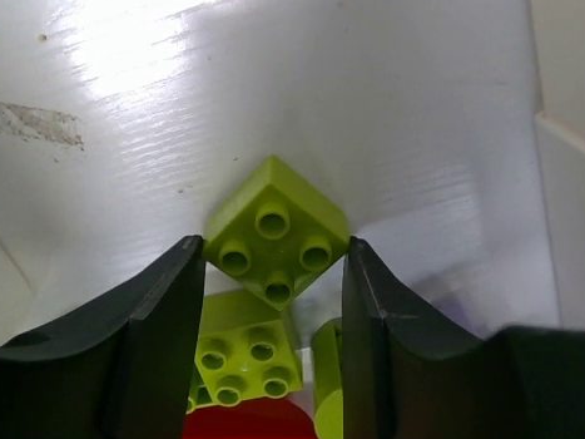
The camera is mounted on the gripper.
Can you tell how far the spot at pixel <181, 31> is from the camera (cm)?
The spot at pixel <181, 31> sits about 12.9 centimeters away.

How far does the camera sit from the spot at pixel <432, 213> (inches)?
About 6.1 inches from the camera.

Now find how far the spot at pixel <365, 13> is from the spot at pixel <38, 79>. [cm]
That's roughly 9.2 centimeters.

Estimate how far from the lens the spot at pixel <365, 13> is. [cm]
Its depth is about 12.7 centimeters.

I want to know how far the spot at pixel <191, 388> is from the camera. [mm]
The spot at pixel <191, 388> sits about 103 millimeters away.

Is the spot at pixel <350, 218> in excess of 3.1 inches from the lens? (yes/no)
Yes.

